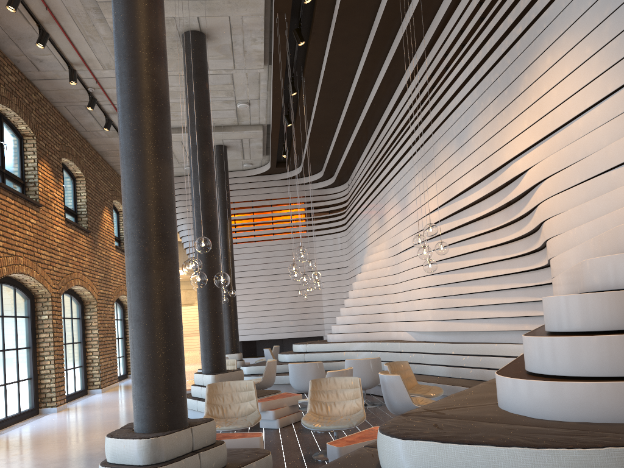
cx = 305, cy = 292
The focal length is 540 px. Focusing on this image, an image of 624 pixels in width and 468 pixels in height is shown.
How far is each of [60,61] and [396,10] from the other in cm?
577

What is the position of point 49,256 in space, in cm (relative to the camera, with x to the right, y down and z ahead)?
(-491, -68, 1031)

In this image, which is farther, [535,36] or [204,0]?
[204,0]

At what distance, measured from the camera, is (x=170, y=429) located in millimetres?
3692

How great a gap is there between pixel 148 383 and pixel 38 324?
301 inches

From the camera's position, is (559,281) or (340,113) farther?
(340,113)

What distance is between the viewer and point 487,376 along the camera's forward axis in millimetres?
7486

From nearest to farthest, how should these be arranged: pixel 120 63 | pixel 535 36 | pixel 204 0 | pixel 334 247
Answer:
pixel 120 63, pixel 535 36, pixel 204 0, pixel 334 247

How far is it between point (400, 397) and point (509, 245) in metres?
2.31

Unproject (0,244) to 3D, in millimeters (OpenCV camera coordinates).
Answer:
(-4721, -735, 8320)

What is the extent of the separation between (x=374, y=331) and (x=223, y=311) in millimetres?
4437

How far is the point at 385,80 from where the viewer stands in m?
9.23

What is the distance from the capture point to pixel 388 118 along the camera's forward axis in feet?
34.5

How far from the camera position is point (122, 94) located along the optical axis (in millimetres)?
3815

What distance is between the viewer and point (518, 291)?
6674 millimetres

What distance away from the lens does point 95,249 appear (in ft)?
43.3

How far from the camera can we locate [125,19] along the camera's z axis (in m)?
3.82

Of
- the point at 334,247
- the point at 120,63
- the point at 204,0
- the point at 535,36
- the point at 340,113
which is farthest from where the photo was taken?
the point at 334,247

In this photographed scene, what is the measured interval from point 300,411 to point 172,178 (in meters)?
4.55

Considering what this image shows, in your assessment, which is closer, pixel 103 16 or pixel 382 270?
pixel 103 16

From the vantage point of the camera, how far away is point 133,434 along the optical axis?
3.63 meters

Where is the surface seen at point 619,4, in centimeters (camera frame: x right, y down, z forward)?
(218, -199, 373)

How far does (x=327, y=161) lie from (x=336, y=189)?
2.05m
